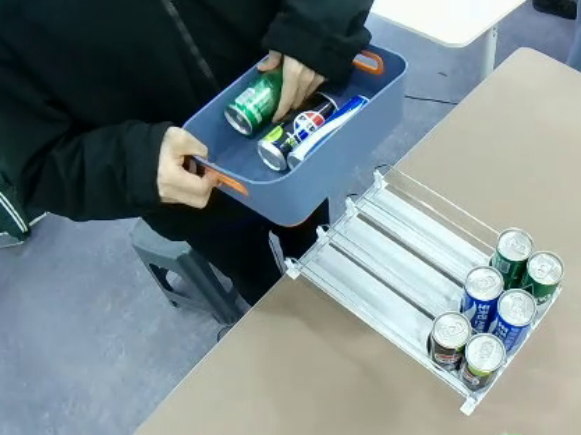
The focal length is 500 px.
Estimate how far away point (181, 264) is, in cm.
148.1
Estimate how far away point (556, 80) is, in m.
0.972
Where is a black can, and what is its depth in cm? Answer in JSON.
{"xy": [300, 121], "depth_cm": 62.2}
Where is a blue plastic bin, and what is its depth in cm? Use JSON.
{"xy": [284, 198], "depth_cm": 58.9}
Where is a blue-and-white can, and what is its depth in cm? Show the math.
Position in the image: (484, 287)
Edges: (464, 292), (495, 304)
Span in the image = √((495 - 464)² + (304 - 292)²) = 33 px
Real span ≈ 4.4 cm
Distance from the camera = focal length × real span / span in the image = 500 × 4.4 / 33 = 66.7 cm
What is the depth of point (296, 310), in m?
0.815
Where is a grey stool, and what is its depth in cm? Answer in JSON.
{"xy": [165, 257], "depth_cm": 146.2}
